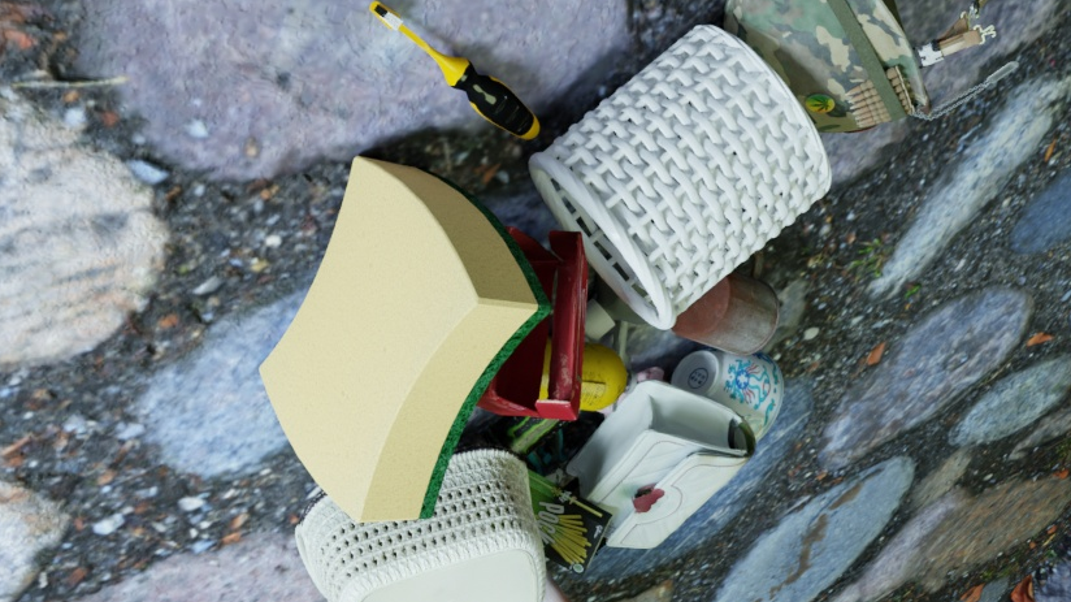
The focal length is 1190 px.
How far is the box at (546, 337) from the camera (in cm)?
106.2
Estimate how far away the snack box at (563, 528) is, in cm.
132.1
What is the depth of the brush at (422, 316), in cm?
96.2
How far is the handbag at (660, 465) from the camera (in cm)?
132.3
